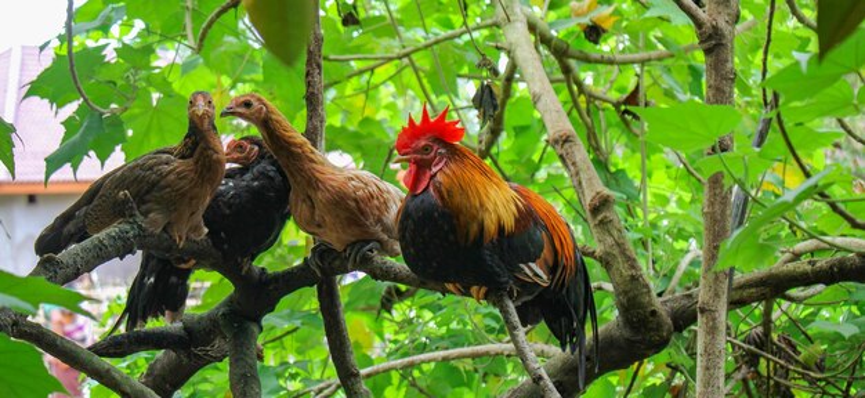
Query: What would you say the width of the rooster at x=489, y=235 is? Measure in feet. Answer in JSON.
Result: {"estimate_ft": 0.5}
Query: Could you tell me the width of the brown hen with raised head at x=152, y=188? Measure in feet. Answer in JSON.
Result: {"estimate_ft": 0.4}
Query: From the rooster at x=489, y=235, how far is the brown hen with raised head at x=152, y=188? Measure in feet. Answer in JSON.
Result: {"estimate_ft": 1.5}
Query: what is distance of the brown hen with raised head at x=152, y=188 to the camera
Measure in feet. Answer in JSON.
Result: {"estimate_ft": 6.7}
